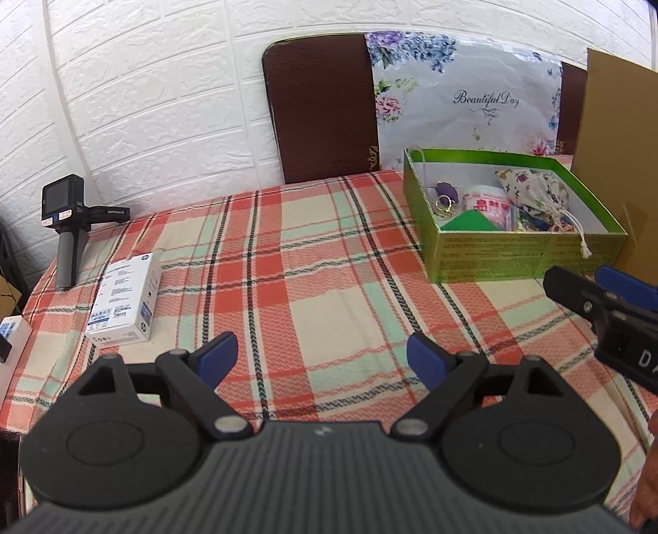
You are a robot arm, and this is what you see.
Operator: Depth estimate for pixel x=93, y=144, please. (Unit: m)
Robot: about 0.408 m
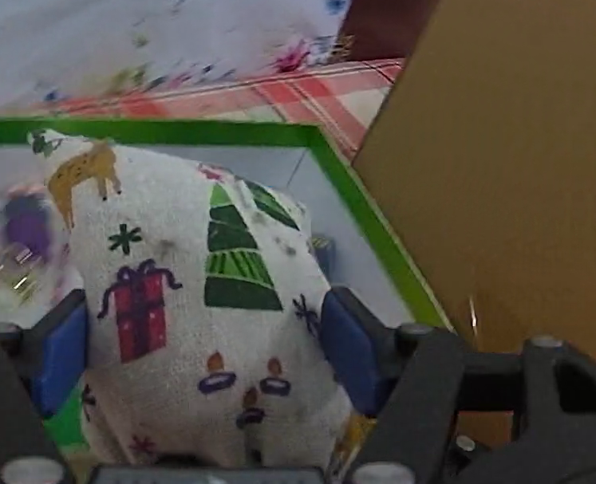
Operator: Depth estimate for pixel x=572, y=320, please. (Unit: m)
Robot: about 0.282 m
